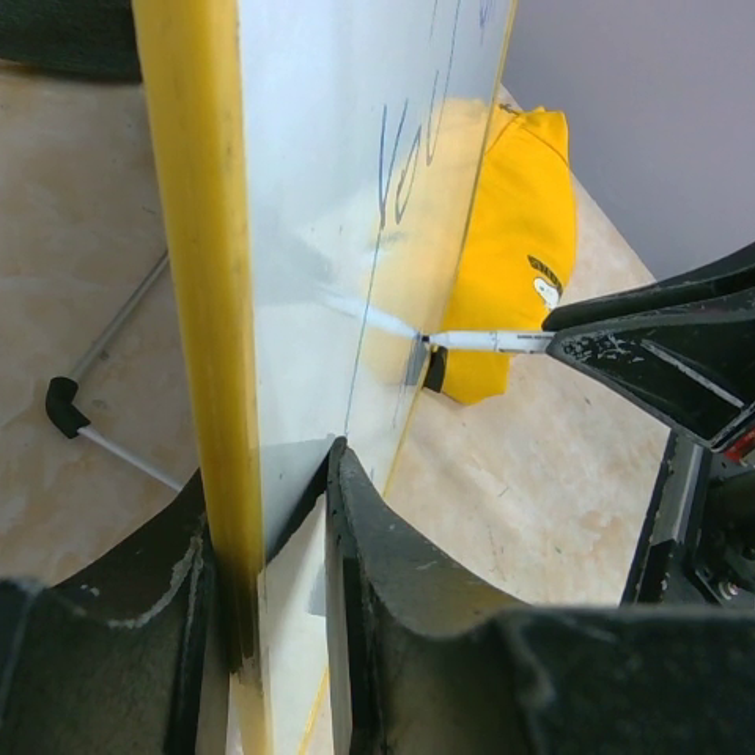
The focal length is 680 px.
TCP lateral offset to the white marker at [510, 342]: 102 millimeters right.
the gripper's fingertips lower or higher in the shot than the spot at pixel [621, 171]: Lower.
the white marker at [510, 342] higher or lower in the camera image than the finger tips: Higher.
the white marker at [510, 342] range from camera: 300 millimeters.
